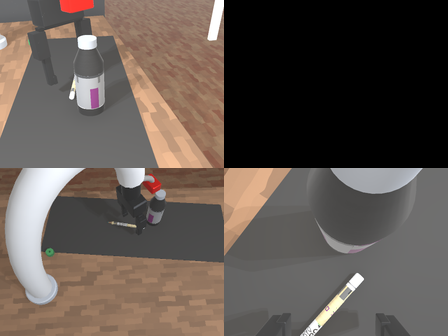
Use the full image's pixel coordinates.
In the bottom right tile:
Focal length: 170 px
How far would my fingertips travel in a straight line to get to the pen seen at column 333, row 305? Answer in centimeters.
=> The gap is 2.1 centimeters.
